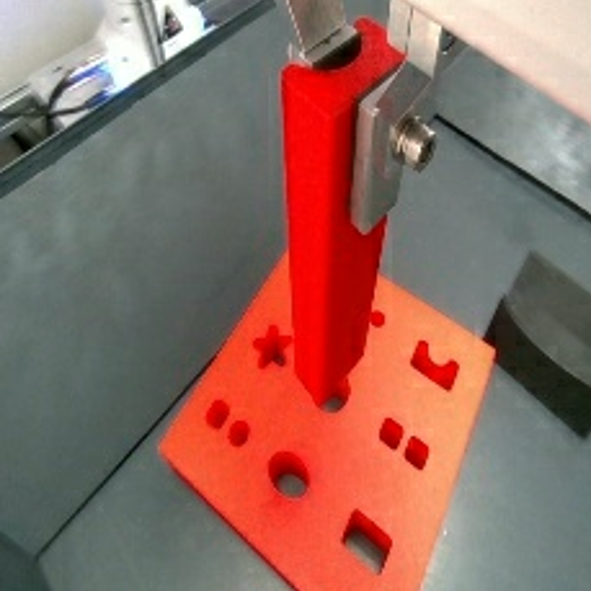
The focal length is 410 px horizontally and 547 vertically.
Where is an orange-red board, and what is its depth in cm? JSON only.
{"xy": [378, 473], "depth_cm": 34.3}
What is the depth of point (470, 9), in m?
0.075
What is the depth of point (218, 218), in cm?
44.4
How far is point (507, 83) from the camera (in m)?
0.580
